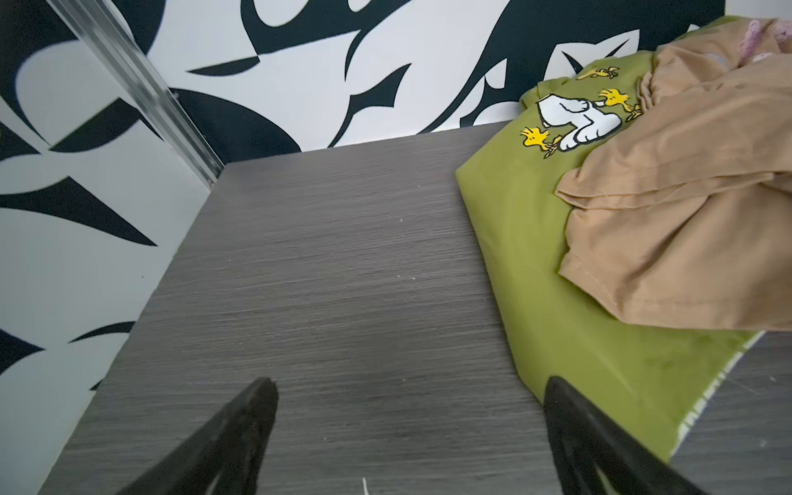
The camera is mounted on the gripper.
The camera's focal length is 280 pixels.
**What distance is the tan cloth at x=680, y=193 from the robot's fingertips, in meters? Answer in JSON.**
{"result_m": 0.243}

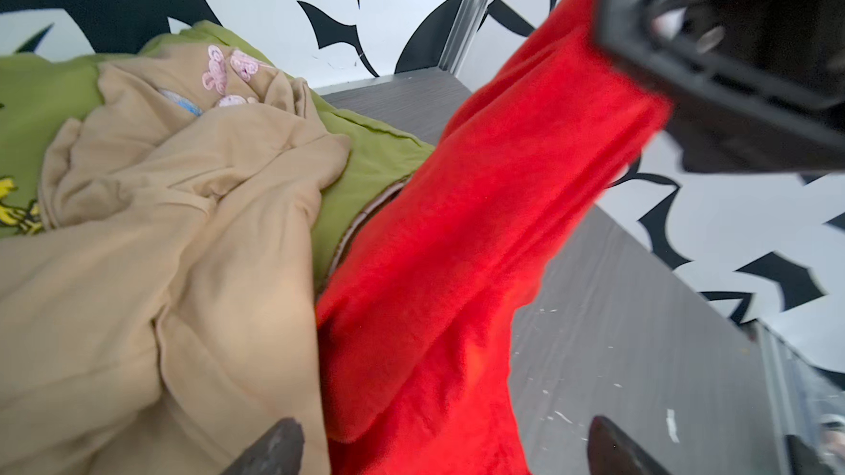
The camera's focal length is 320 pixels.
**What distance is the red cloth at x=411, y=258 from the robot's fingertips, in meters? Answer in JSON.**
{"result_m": 0.060}

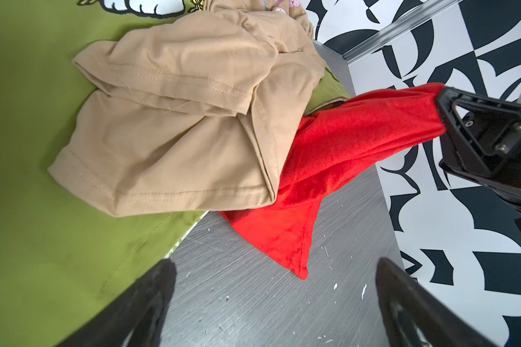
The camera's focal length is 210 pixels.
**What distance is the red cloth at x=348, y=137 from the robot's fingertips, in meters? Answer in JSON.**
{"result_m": 0.157}

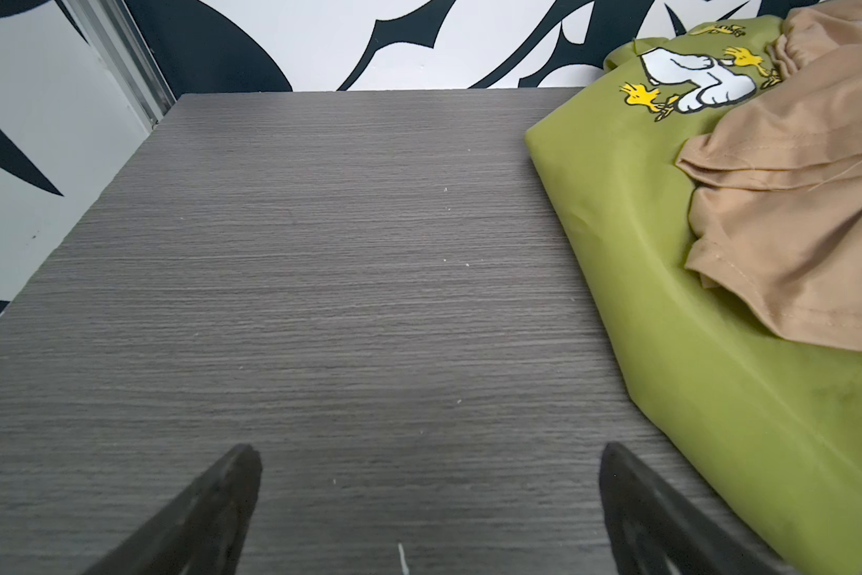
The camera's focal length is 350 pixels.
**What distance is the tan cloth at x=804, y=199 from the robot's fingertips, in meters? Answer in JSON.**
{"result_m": 0.252}

